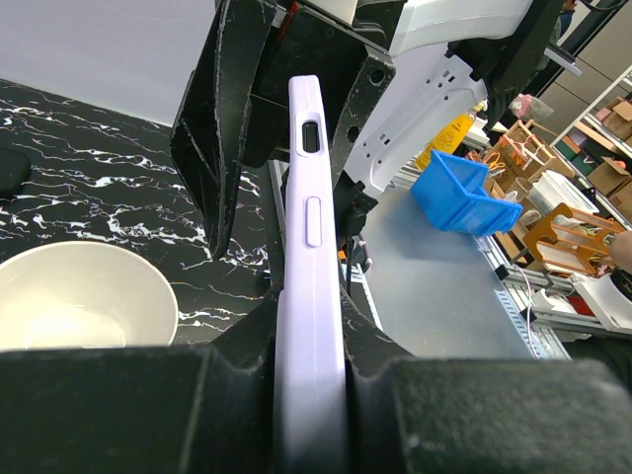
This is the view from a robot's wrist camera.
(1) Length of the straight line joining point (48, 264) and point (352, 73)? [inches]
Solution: around 12.6 inches
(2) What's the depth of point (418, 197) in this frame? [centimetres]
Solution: around 89.9 centimetres
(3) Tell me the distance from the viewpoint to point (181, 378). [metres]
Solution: around 0.034 metres
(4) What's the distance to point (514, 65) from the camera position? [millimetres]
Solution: around 429 millimetres
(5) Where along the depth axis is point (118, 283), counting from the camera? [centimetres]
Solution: around 38.5 centimetres
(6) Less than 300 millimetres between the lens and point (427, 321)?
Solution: no
